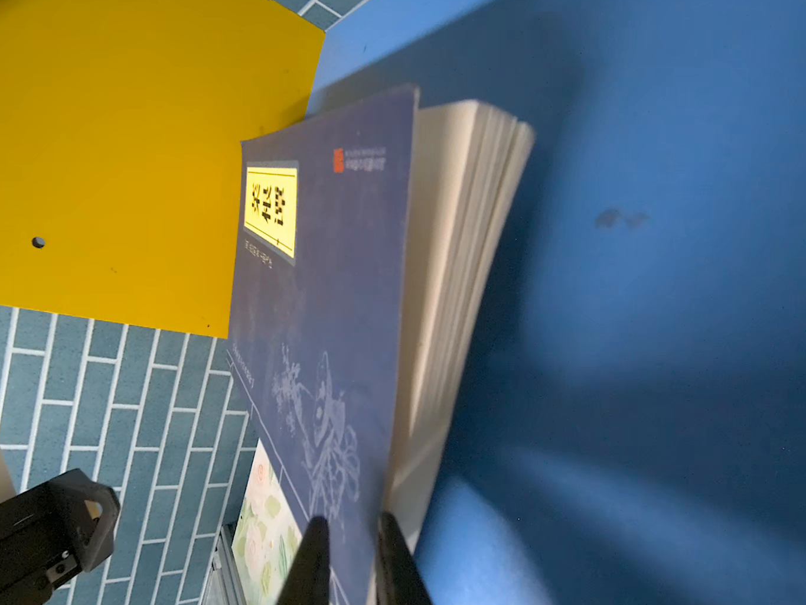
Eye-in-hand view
How far forward is the navy book at (322, 279), measured from the fingertips along where the gripper points? Roughly is fine.
5 cm
State the up/down offset of the navy book at (322, 279) from the gripper's pointing line in the gripper's frame. Roughly is fine.
up: 4 cm
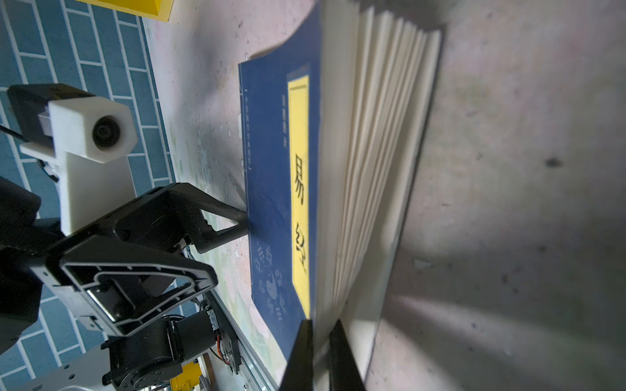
How far forward is the navy book at (271, 169), measured from the fingertips along where the gripper points? Roughly is fine.
7 cm
State the up/down offset of the navy book at (271, 169) from the gripper's pointing line in the gripper's frame. Roughly is fine.
up: 5 cm
